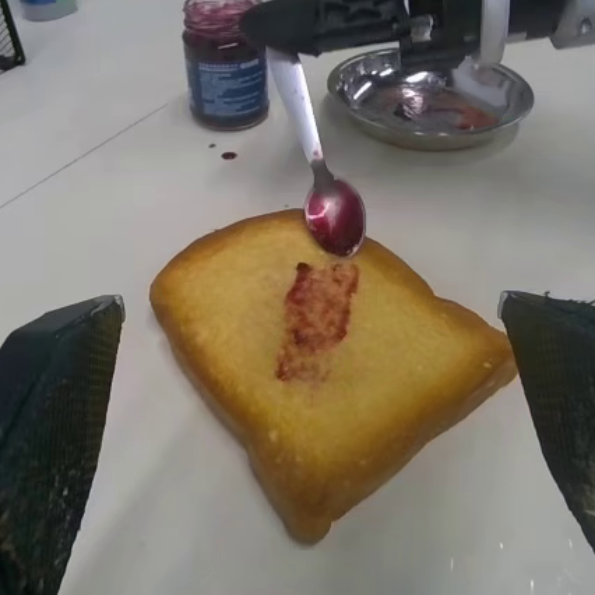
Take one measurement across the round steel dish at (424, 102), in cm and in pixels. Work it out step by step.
Actual size ≈ 13.1 cm
Edge pixels: (328, 88), (524, 117)
Apparent size = √((524 − 328)² + (117 − 88)²) = 198 px
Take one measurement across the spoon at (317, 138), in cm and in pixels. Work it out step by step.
Actual size ≈ 9.3 cm
Edge pixels: (298, 58), (345, 256)
Apparent size = √((345 − 298)² + (256 − 58)²) = 204 px
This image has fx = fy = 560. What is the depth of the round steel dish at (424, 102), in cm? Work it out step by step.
Depth = focal length × actual size ÷ apparent size = 560 × 13.1 ÷ 198 = 37.1 cm
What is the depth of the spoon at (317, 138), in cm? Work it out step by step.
Depth = focal length × actual size ÷ apparent size = 560 × 9.3 ÷ 204 = 25.5 cm
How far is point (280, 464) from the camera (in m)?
0.184
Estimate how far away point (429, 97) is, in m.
0.413
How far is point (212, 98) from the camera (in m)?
0.371
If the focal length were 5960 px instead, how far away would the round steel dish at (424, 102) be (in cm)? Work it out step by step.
Depth = focal length × actual size ÷ apparent size = 5960 × 13.1 ÷ 198 = 394.3 cm
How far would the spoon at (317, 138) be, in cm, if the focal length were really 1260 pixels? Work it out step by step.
Depth = focal length × actual size ÷ apparent size = 1260 × 9.3 ÷ 204 = 57.4 cm
